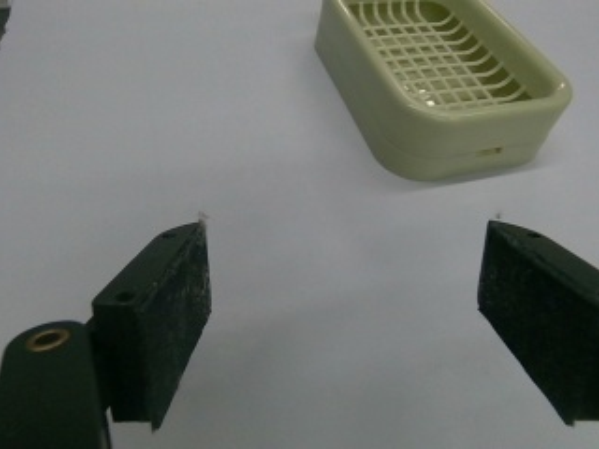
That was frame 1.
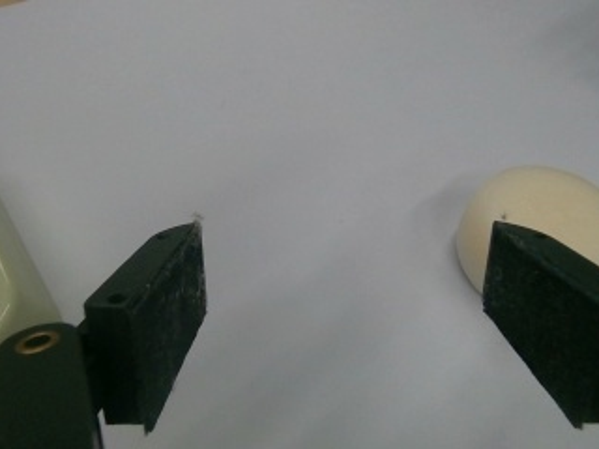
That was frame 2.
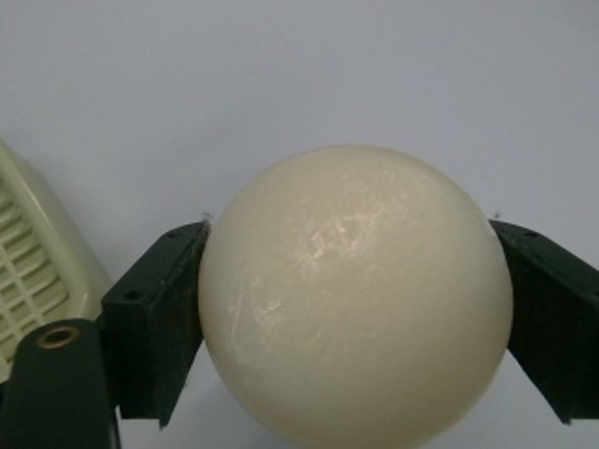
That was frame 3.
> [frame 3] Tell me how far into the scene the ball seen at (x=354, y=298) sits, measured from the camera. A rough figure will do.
Roughly 3 inches.
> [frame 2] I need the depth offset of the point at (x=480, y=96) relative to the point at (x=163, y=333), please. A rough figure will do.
Approximately 7 inches.
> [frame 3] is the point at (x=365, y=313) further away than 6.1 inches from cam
no
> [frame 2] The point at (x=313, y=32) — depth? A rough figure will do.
Its depth is about 12 inches.
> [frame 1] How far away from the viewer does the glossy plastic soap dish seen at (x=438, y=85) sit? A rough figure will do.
It's about 8 inches away.
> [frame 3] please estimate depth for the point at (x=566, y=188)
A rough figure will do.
The camera is 8 inches from the point at (x=566, y=188).
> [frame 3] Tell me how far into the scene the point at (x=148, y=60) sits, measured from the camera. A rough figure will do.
That's 10 inches.
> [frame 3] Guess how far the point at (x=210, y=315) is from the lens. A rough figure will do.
Approximately 3 inches.
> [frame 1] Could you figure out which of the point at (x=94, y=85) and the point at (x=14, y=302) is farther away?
The farther one is the point at (x=94, y=85).
